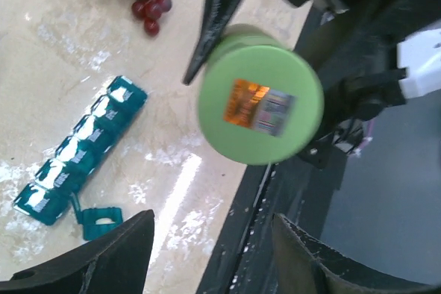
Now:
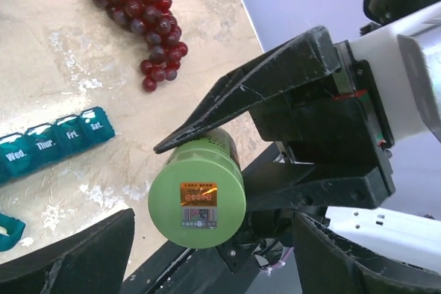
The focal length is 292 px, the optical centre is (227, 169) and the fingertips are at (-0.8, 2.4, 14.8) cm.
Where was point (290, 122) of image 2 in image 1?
out of view
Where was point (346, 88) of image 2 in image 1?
out of view
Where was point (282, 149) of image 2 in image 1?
[324, 5]
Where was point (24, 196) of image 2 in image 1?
[106, 186]
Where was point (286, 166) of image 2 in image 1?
[340, 18]
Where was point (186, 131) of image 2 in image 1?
[205, 39]
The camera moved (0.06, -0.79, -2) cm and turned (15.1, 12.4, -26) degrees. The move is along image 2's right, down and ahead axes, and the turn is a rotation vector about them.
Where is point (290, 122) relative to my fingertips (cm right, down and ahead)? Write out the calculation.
In image 1: out of view, so can't triangulate
Depth by eye ≈ 19.2 cm
Right of the camera = (x - centre x) · depth / focal length = (290 - 227) · 19.2 / 292 = 4.1 cm
Down from the camera = (y - centre y) · depth / focal length = (122 - 169) · 19.2 / 292 = -3.1 cm
From the fingertips = (right, down, depth) - fingertips = (4.1, -3.1, 19.2) - (-0.8, 2.4, 14.8) = (4.9, -5.5, 4.4) cm
Between the fingers? no
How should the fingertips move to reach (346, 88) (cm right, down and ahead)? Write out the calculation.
In image 1: out of view, so can't triangulate
Depth by eye ≈ 15.1 cm
Right of the camera = (x - centre x) · depth / focal length = (346 - 227) · 15.1 / 292 = 6.2 cm
Down from the camera = (y - centre y) · depth / focal length = (88 - 169) · 15.1 / 292 = -4.2 cm
From the fingertips = (right, down, depth) - fingertips = (6.2, -4.2, 15.1) - (-0.8, 2.4, 14.8) = (7.0, -6.6, 0.3) cm
Between the fingers? no
